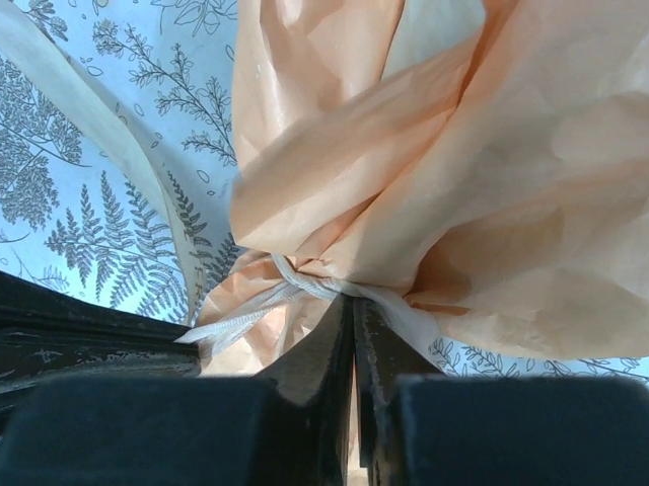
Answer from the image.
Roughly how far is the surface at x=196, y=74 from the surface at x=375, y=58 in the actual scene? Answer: about 5.2 in
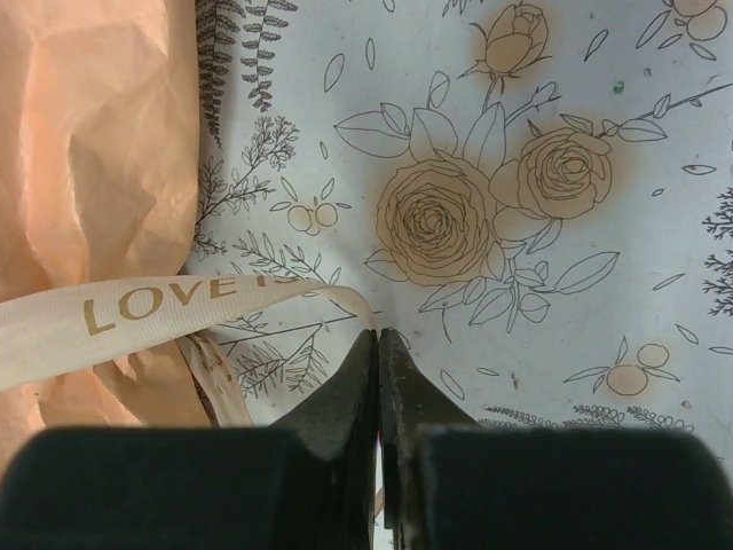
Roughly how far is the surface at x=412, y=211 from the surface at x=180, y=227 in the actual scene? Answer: about 3.1 in
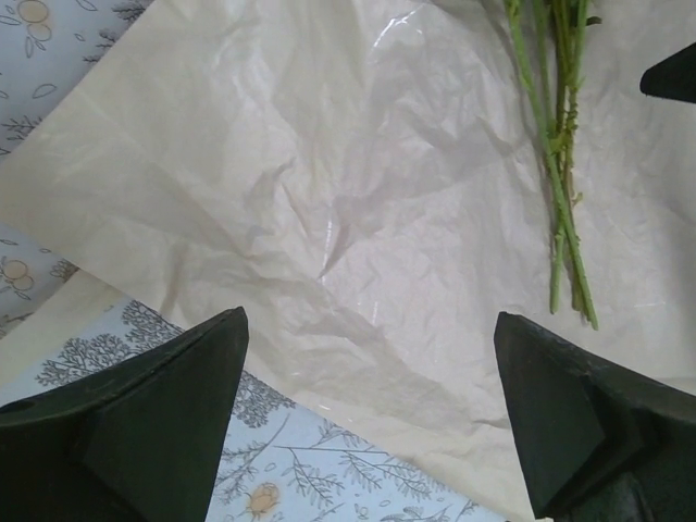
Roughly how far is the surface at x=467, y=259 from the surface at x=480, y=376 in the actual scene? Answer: about 3.6 in
